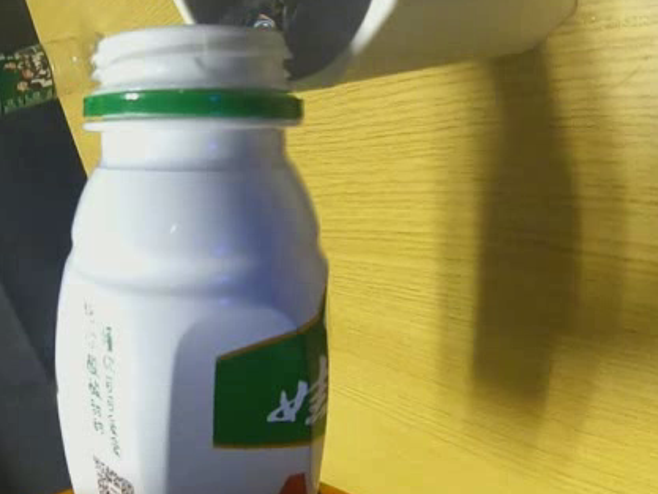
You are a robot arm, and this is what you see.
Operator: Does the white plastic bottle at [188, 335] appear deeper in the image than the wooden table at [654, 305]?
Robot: no
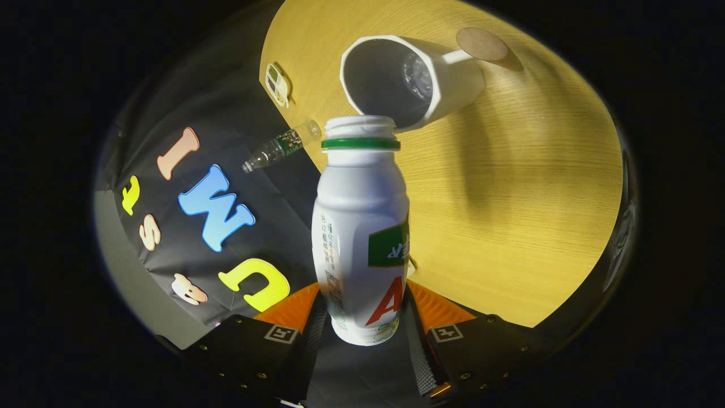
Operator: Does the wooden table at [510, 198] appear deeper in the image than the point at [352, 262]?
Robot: yes
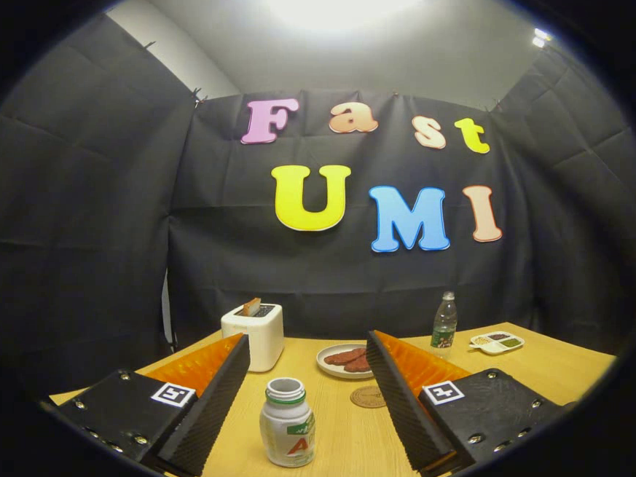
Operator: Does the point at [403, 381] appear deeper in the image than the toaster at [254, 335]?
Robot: no
